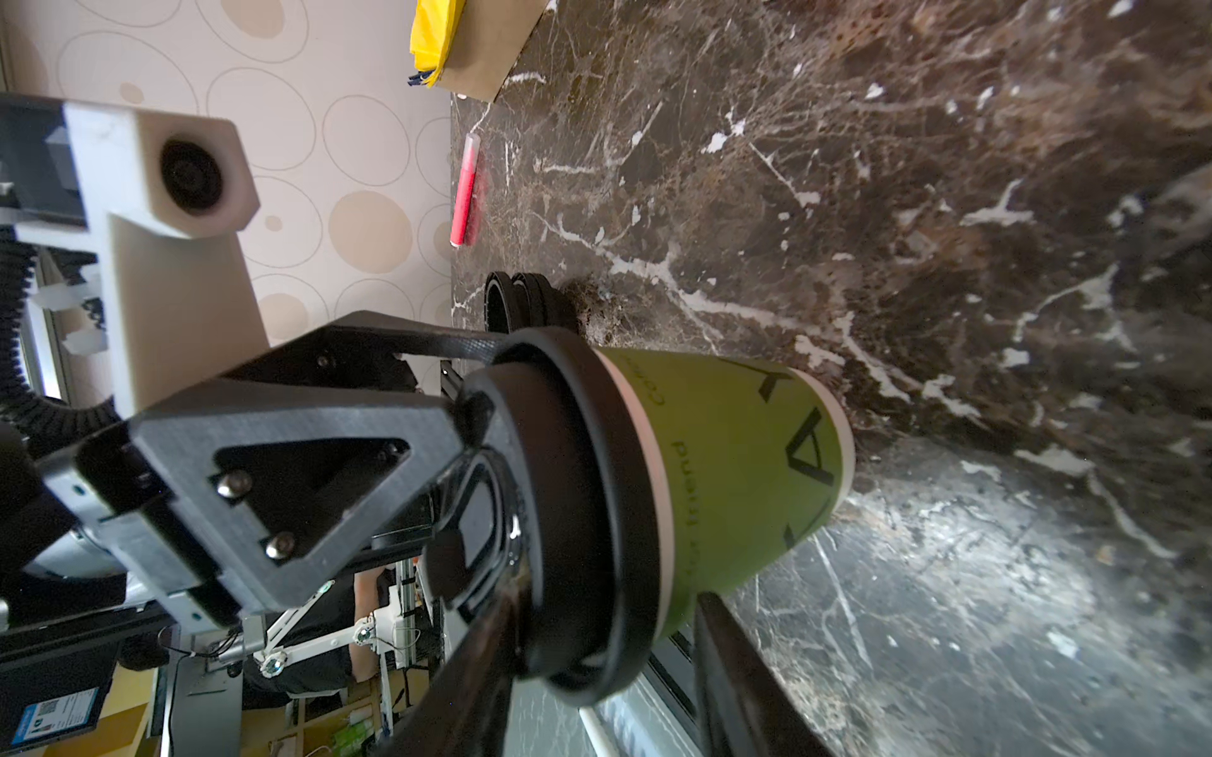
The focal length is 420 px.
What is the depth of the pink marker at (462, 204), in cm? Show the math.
Real span ≈ 13.0 cm
Opposite edges: (455, 247), (474, 133)
Apparent span = √((474 − 455)² + (247 − 133)²) = 116 px
Distance = focal length × real span ÷ apparent span = 420 × 13.0 ÷ 116 = 47.1 cm
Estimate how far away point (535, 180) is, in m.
0.354
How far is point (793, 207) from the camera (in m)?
0.163
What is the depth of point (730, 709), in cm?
6.9
